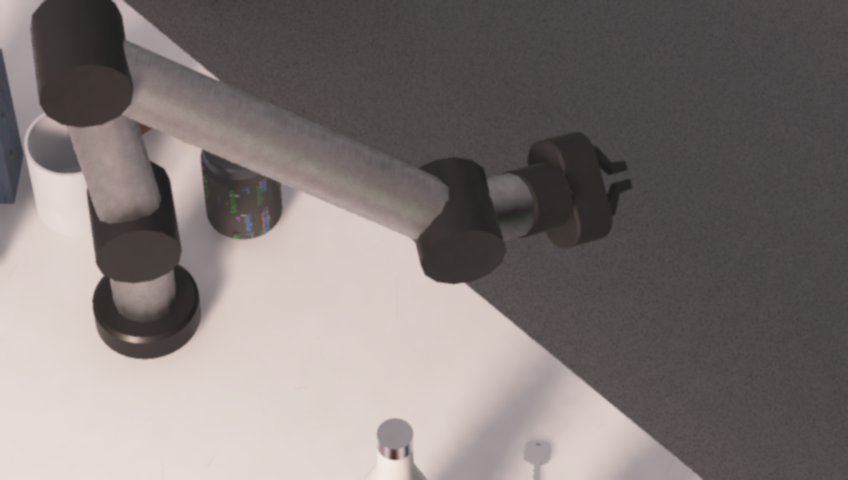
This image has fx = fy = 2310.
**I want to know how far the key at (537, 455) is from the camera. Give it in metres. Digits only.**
2.14

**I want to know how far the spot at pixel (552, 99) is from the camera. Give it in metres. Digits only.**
3.33

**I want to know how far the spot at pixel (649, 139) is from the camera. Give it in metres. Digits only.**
3.29

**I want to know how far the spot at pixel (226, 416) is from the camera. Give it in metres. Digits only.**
2.17

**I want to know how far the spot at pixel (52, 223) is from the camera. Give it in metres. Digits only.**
2.29

